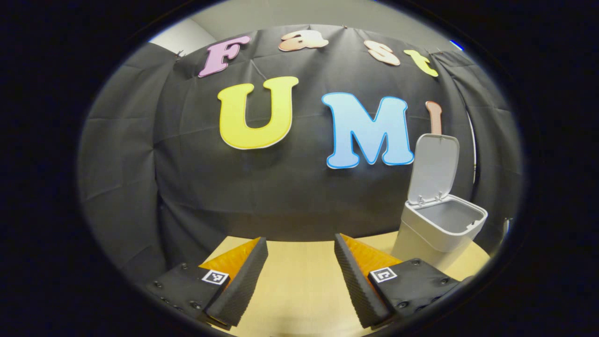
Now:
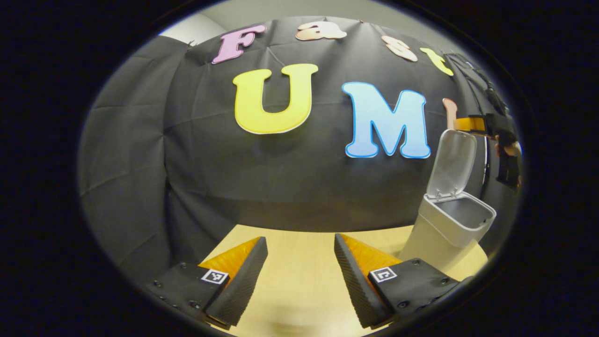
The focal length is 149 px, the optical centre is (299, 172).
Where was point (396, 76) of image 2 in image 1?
[376, 83]
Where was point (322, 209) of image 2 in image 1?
[308, 219]
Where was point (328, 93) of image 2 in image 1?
[309, 105]
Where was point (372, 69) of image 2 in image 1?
[352, 78]
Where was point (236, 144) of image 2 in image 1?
[222, 158]
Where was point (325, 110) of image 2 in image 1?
[306, 123]
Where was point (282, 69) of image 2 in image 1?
[264, 83]
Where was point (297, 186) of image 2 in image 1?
[282, 198]
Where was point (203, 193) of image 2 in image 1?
[193, 206]
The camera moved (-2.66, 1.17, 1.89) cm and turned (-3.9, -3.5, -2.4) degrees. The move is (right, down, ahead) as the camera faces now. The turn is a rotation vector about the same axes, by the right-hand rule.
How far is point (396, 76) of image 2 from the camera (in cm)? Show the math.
Same point in image 1: (376, 83)
Lens distortion: too large to triangulate
Depth by eye ≈ 38.8 cm
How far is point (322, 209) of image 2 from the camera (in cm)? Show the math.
Same point in image 1: (308, 219)
Lens distortion: too large to triangulate
Depth by eye ≈ 55.3 cm
